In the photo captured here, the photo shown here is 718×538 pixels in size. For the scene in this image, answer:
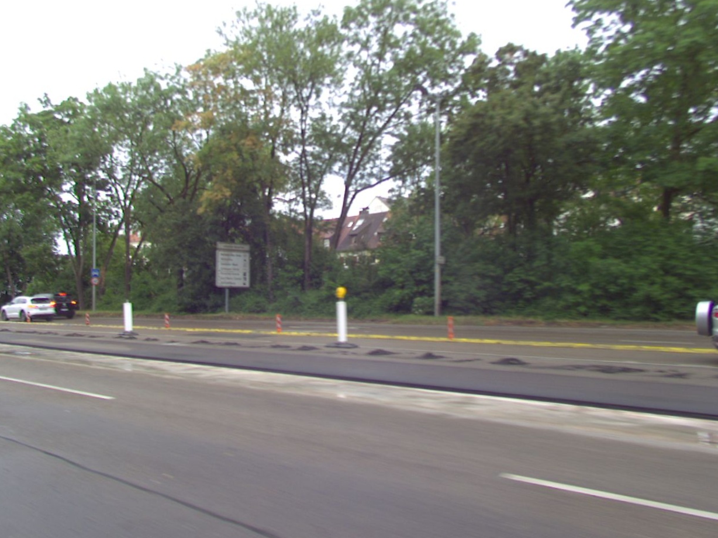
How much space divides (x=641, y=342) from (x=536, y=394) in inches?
407

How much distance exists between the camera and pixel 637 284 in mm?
21936

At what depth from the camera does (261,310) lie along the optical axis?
113 feet

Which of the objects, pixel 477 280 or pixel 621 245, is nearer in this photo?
pixel 621 245

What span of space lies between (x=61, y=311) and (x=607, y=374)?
3851cm

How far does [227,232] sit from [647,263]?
25.1 metres

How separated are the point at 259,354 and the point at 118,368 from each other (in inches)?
146

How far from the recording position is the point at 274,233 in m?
33.9

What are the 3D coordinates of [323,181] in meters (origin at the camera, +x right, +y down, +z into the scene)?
(-2.19, -5.06, 35.11)

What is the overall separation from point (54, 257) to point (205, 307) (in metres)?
21.7

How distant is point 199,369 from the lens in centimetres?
1278

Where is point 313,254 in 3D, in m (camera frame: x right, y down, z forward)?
(-2.77, -0.81, 35.13)

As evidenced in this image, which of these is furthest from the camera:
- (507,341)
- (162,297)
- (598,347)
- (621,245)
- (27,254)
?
(27,254)

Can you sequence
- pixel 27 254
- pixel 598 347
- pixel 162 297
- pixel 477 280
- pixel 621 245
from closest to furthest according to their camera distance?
pixel 598 347 → pixel 621 245 → pixel 477 280 → pixel 162 297 → pixel 27 254

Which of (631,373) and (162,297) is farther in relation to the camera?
(162,297)

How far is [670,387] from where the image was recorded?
30.7 ft

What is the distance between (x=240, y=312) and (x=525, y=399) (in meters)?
27.8

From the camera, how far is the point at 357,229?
80.7 m

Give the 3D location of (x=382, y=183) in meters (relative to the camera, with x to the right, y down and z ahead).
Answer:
(1.26, -4.70, 33.61)

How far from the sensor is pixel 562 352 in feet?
48.2

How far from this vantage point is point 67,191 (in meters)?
48.0

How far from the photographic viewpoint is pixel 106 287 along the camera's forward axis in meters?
47.1

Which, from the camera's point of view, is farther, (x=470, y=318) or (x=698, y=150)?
(x=470, y=318)
